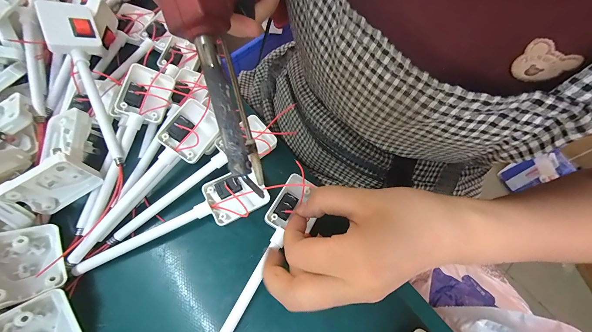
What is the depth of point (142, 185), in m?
0.186
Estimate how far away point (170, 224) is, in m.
0.190
